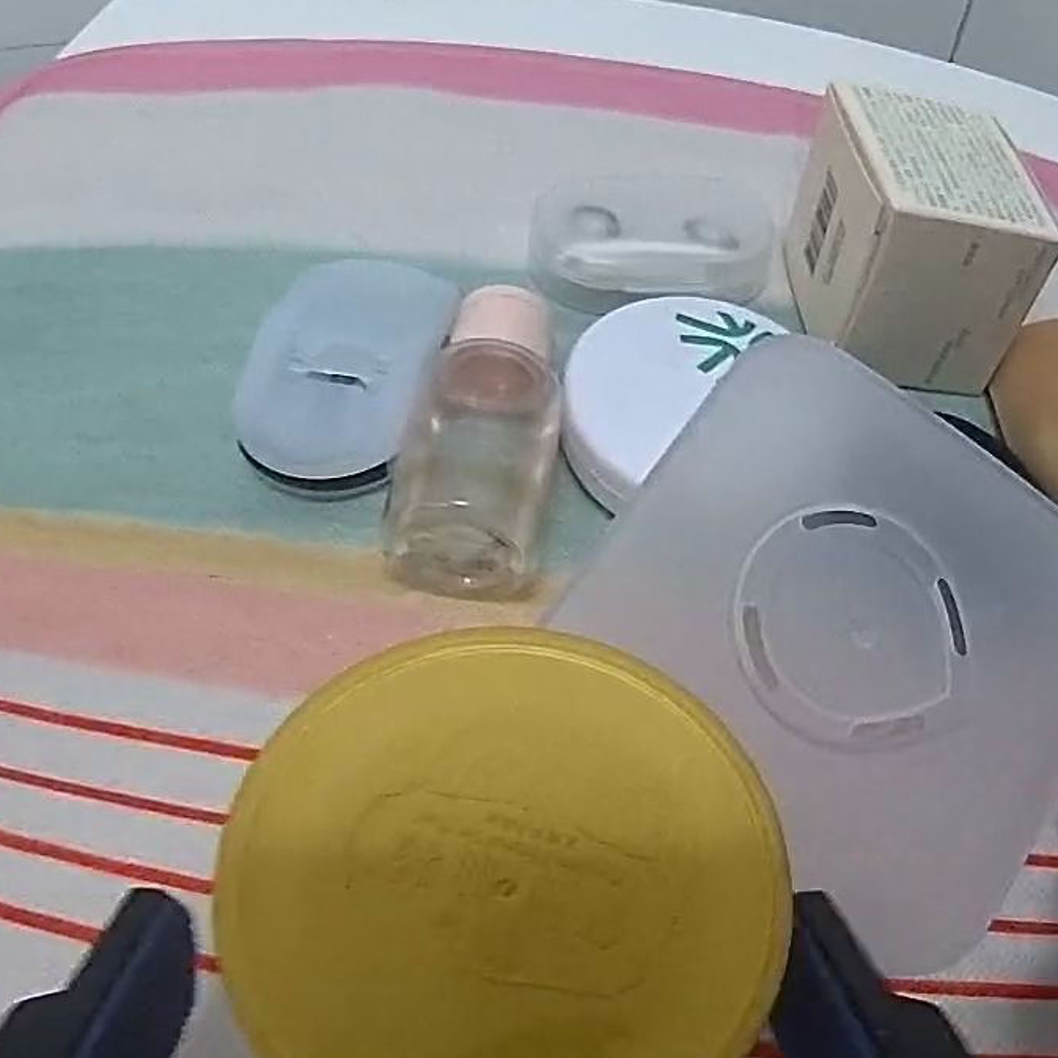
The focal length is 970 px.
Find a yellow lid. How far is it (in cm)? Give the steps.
Position in the image: (503, 909)
Endpoints: (214, 905), (789, 905)
Span in the image = 789 - 214 = 575 px
True span ~ 5.6 cm
Depth = focal length * true span / span in the image = 970 * 5.6 / 575 = 9.4 cm
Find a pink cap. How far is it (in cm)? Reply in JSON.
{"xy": [505, 318], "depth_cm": 17.8}
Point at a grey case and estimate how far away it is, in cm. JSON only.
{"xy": [335, 374], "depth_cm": 18.2}
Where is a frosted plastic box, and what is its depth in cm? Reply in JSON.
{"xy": [854, 634], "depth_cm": 13.1}
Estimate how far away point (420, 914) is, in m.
0.088
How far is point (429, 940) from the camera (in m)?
0.087
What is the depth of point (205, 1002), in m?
0.141
